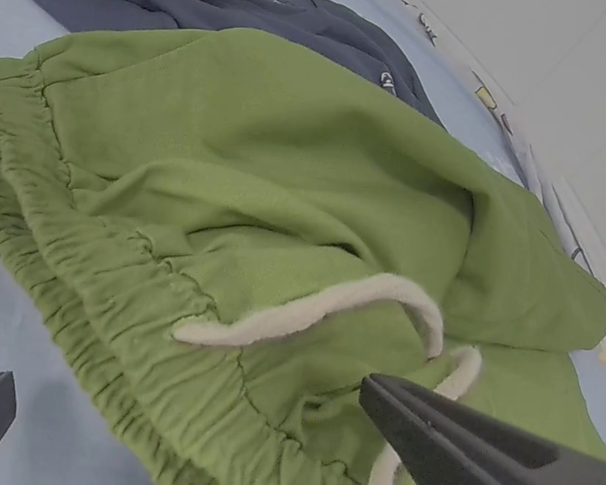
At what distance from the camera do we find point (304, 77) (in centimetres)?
13.5

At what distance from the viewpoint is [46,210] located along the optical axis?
9.2cm

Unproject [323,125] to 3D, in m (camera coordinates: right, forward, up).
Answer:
(0.009, 0.136, 0.041)

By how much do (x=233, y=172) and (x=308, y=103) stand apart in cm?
3.7

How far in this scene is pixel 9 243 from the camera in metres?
0.09

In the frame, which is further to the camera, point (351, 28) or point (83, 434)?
point (351, 28)

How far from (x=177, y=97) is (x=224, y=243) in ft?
0.20

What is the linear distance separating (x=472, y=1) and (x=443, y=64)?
0.19 m

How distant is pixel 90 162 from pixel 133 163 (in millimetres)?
16

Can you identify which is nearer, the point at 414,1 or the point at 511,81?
the point at 511,81

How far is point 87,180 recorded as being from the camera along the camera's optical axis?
0.368 feet

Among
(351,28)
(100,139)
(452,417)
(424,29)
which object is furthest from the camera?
(424,29)

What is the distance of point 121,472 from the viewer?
0.10m

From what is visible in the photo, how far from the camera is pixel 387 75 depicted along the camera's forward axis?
1.054ft

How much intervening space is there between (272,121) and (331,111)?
0.02 m

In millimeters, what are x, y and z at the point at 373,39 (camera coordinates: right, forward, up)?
(79, 362, 198)

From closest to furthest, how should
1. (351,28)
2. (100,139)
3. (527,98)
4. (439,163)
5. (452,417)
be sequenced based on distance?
(452,417), (100,139), (439,163), (351,28), (527,98)

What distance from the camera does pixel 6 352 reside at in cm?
9.0

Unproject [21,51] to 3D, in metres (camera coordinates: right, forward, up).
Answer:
(-0.140, 0.144, 0.099)

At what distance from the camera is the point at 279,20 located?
29.0 centimetres

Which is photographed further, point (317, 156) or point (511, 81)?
point (511, 81)

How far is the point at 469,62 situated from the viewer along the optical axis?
606 mm

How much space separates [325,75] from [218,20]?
5.52 inches
